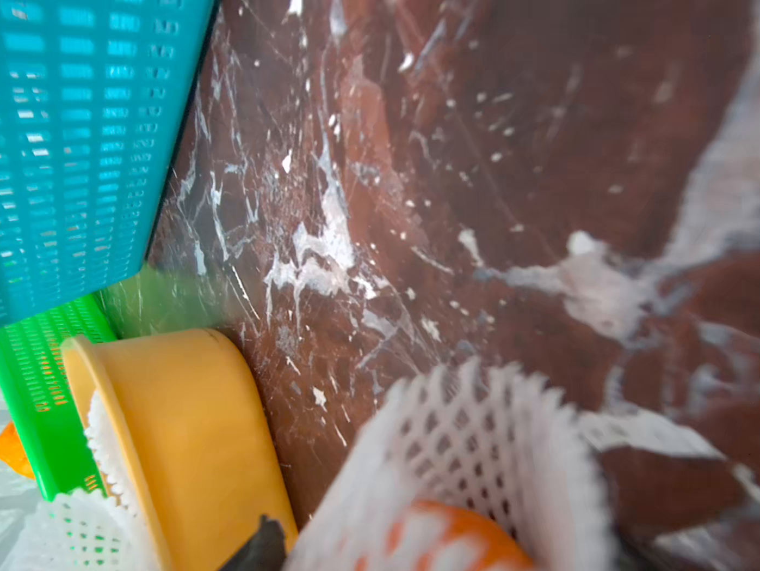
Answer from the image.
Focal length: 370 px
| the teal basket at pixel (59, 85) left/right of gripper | left |
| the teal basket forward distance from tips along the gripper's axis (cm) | 10.2 |
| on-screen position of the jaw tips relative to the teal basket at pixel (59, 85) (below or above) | below |
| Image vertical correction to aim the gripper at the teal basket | up |
